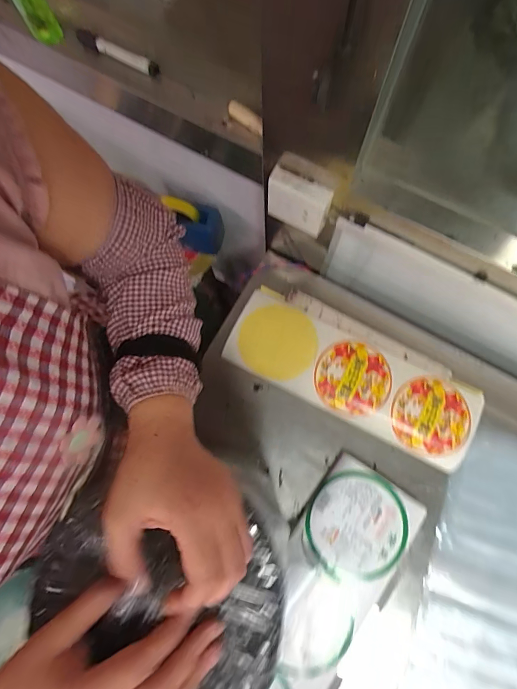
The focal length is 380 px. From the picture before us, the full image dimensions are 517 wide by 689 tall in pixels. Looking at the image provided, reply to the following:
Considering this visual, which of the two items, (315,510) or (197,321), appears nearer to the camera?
(197,321)

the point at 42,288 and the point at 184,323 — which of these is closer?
the point at 42,288

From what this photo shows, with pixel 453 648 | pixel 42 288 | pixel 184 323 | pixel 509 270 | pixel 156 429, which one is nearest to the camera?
pixel 42 288

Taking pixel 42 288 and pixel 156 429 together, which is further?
pixel 156 429

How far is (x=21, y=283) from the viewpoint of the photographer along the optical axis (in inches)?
9.58

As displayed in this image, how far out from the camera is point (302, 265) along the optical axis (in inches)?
30.61

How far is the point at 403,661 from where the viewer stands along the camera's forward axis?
613 mm

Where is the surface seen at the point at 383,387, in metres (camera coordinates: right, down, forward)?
(0.217, 0.075, 0.669)

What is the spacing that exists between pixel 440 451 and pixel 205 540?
21.40 inches

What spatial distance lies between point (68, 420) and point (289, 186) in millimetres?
408

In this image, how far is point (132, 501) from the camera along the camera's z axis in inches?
10.77

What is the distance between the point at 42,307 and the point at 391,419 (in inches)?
23.37

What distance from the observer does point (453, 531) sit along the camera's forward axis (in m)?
0.655

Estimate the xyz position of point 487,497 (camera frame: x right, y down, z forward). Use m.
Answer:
(0.401, 0.268, 0.670)

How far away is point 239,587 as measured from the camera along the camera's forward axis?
30.3cm

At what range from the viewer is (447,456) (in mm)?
667

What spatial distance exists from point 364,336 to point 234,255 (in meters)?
0.508

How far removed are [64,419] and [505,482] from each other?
719mm

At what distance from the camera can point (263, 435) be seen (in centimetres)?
70.7

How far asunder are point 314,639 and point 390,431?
35.5cm

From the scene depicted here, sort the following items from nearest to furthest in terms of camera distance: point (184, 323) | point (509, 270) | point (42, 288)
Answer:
point (42, 288), point (184, 323), point (509, 270)

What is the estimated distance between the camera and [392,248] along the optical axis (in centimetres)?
57.1

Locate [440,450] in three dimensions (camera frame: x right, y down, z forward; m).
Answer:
(0.316, 0.184, 0.667)
